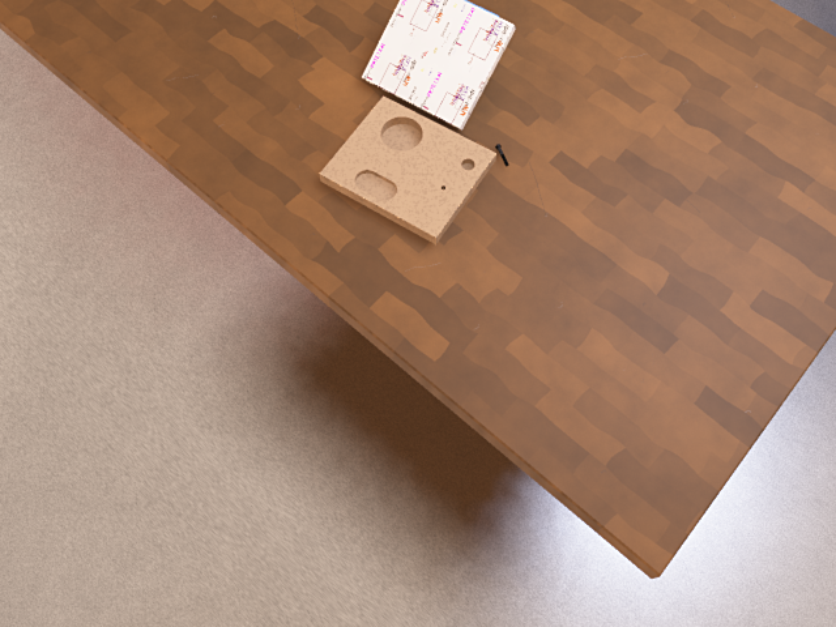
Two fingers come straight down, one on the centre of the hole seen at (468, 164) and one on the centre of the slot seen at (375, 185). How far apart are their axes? about 10 cm
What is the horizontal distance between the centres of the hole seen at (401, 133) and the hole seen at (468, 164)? about 8 cm
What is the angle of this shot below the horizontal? about 66°
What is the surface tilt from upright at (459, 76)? about 59°
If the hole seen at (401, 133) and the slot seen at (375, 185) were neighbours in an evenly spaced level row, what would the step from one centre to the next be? about 7 cm
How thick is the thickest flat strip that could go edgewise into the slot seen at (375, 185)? about 3 cm
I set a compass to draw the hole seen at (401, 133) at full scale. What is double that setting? about 5 cm
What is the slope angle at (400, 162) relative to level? about 0°
